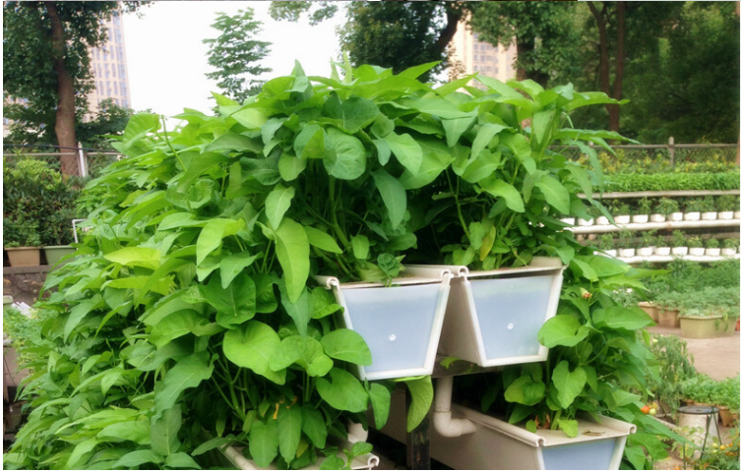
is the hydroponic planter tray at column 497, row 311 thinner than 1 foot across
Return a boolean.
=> true
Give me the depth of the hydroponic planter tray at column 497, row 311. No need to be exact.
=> About 7 feet from the camera.
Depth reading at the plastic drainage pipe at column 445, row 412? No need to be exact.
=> Around 7 feet.
